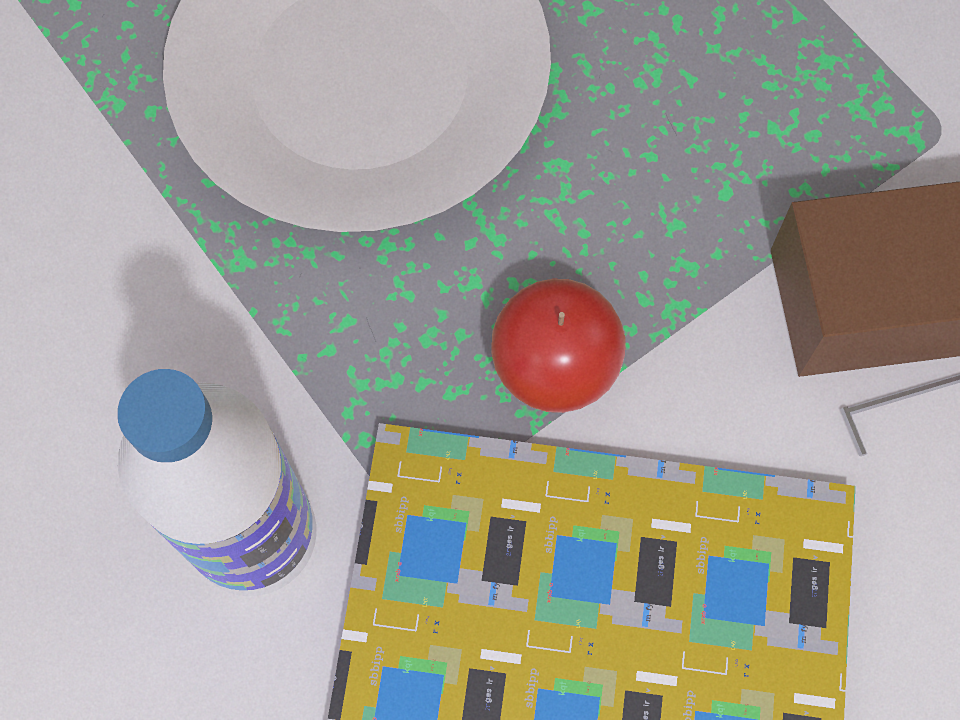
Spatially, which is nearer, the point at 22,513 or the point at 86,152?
the point at 22,513

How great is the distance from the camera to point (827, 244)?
2.073ft

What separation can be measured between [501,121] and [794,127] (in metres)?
0.15

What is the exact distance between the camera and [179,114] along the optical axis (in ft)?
2.30

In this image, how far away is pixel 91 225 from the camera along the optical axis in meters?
0.70

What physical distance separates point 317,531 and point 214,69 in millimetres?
252

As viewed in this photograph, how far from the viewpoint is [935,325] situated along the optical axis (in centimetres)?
62.2

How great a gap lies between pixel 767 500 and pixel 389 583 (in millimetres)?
178

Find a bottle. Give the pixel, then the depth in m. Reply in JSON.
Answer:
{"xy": [214, 482], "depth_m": 0.497}

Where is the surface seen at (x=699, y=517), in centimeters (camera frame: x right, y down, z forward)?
(10.1, 7.3, 63.3)

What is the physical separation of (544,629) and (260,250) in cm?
23.9

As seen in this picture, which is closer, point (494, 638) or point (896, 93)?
point (494, 638)

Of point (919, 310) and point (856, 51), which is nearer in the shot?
point (919, 310)

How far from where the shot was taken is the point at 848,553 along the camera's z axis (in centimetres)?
62.7

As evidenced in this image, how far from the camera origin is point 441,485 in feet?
2.10

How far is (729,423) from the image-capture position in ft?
2.17

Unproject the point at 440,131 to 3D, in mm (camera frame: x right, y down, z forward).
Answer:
(-21, -119, 713)

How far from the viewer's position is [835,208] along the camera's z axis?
0.64 m
